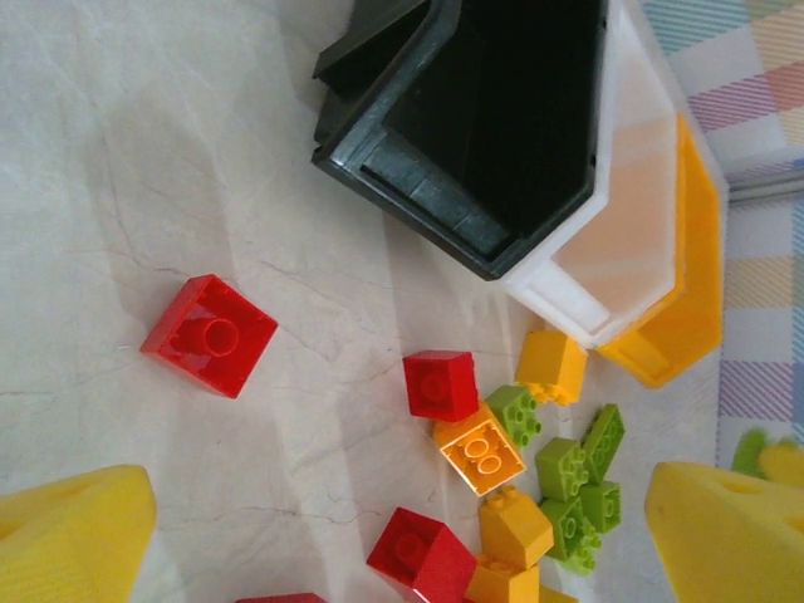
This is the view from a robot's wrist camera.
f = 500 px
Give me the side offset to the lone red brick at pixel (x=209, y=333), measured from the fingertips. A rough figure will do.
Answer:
Estimate: 65 mm left.
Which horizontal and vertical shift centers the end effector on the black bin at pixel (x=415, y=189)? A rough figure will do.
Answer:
The move is 8 mm right and 24 mm up.
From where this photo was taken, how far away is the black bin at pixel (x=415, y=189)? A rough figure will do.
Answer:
Approximately 211 mm.
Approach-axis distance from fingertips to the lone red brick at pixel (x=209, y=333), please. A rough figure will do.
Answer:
It's 81 mm.
